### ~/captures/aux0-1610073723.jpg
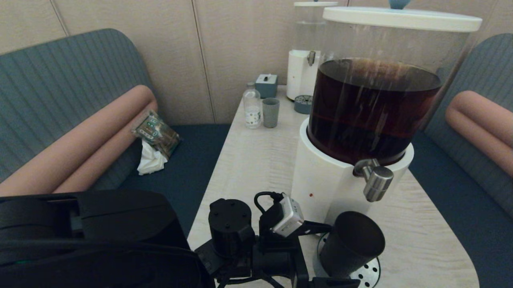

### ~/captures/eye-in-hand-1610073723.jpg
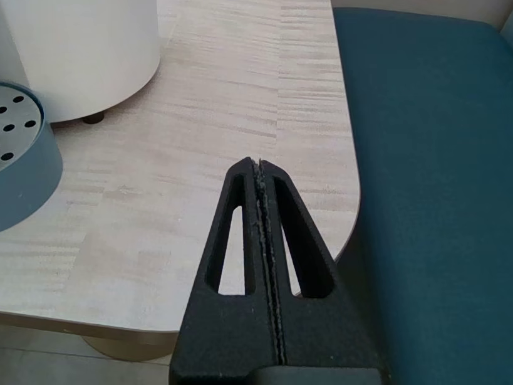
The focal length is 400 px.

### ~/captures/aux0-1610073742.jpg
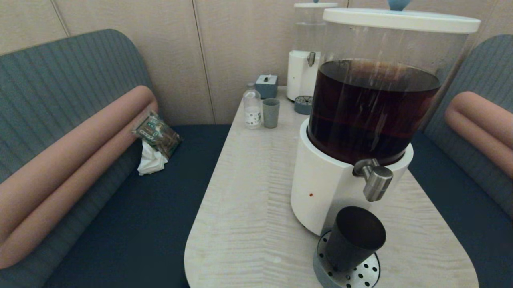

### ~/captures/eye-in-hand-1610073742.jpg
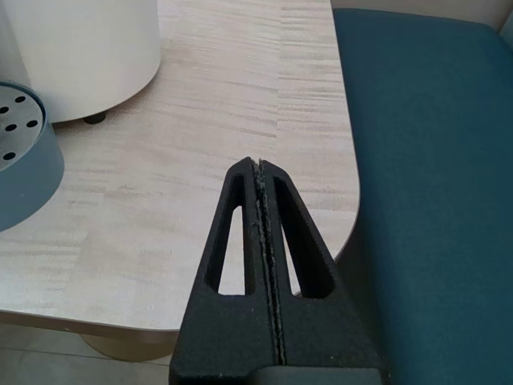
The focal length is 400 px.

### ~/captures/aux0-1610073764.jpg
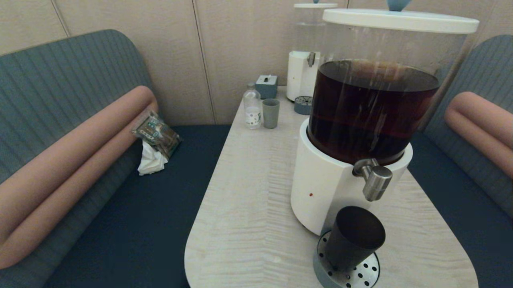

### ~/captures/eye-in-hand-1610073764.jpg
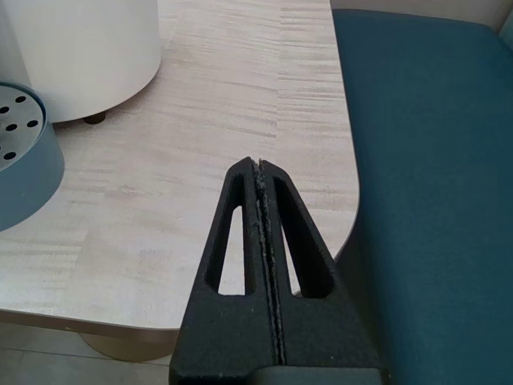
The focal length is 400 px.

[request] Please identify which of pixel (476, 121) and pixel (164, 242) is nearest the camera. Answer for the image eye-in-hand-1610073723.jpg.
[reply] pixel (164, 242)
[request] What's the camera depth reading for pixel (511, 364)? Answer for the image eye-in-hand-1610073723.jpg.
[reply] 54.1cm
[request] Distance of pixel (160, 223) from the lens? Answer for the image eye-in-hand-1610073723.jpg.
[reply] 28.2cm
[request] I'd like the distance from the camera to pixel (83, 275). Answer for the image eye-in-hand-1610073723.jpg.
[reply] 24.9cm
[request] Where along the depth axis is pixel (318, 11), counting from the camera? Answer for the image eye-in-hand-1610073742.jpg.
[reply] 52.1cm
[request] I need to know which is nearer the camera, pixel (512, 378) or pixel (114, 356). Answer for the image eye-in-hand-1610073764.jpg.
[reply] pixel (512, 378)
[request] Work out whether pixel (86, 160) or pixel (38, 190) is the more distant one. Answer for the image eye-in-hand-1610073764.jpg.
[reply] pixel (86, 160)
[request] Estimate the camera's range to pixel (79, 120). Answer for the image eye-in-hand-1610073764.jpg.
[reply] 35.3cm
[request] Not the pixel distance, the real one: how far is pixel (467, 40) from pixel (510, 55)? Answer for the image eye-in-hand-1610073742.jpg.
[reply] 10.5cm
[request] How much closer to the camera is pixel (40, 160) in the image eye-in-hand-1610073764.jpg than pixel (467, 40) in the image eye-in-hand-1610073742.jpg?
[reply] 81.0cm
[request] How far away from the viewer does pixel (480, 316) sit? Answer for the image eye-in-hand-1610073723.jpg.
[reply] 58.2cm
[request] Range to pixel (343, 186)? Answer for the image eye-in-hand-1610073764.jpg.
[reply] 32.5cm
